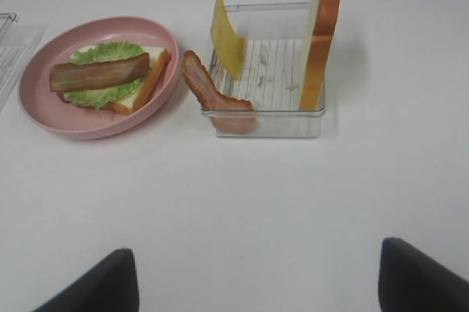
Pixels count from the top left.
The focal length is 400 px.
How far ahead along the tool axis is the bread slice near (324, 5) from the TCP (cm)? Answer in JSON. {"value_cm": 29.1}
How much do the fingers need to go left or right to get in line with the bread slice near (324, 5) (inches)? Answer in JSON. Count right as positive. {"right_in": 2.8}
